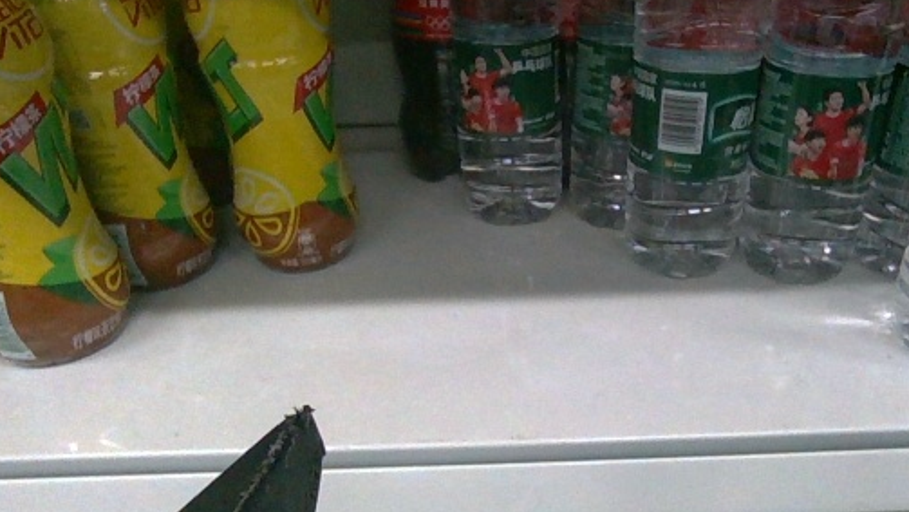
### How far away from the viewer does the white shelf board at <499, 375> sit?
About 33.3 centimeters.

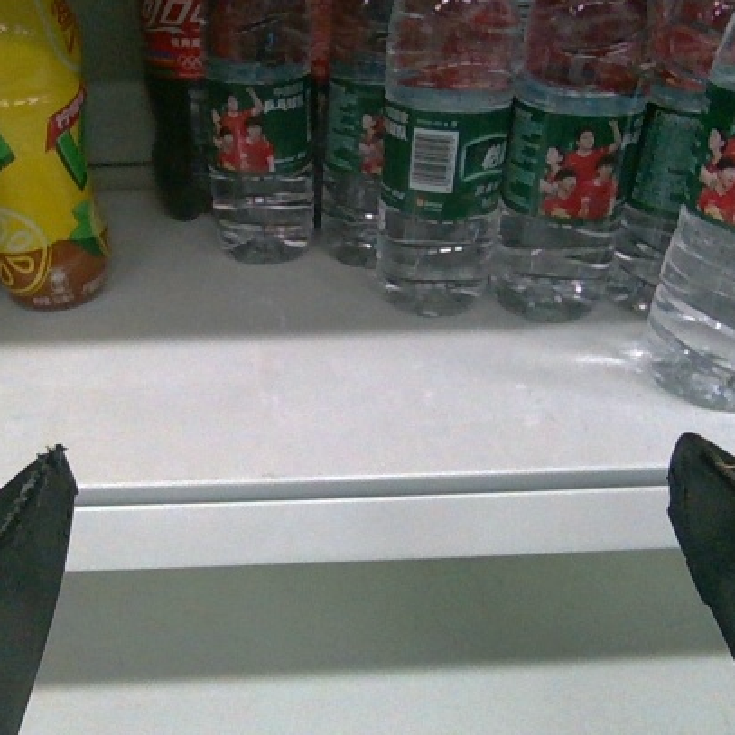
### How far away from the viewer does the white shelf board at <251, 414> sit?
About 33.3 centimeters.

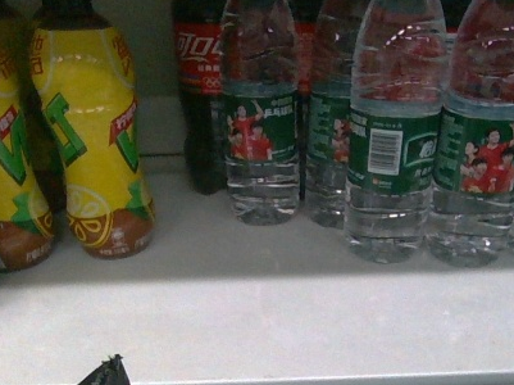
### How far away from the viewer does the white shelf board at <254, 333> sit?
About 33.1 centimeters.

